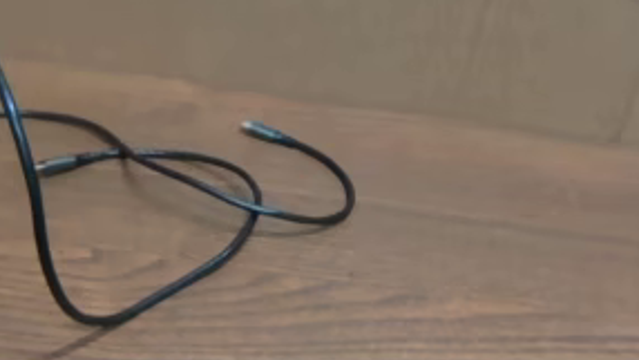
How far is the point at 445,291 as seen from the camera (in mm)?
417

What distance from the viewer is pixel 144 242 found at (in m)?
0.406

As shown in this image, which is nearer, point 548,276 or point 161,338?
point 161,338

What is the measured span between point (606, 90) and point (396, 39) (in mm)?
186

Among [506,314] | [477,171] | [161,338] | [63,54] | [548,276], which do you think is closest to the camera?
[161,338]

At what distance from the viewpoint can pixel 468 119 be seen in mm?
642

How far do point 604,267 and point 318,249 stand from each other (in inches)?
7.23

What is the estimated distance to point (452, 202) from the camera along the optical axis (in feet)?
1.673

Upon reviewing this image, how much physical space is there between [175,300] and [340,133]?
0.245m

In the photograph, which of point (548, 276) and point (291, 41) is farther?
point (291, 41)

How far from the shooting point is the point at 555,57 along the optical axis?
618mm

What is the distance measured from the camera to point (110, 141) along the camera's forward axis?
49.8 centimetres

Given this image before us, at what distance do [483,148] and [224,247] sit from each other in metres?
0.265

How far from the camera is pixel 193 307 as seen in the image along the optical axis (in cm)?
36.6

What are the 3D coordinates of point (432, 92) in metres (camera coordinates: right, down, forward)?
(0.095, -0.074, 0.629)

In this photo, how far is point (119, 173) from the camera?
46.7 cm

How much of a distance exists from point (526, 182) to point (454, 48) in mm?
132

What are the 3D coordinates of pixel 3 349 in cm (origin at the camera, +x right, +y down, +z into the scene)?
(-14.3, 7.7, 31.8)

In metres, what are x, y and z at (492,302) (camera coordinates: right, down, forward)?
(0.097, 0.069, 0.416)

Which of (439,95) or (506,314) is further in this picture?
(439,95)

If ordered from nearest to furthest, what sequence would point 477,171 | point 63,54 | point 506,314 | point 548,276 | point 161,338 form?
point 161,338
point 506,314
point 548,276
point 477,171
point 63,54

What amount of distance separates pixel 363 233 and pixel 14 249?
205 mm

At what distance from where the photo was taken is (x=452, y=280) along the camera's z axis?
1.399 feet
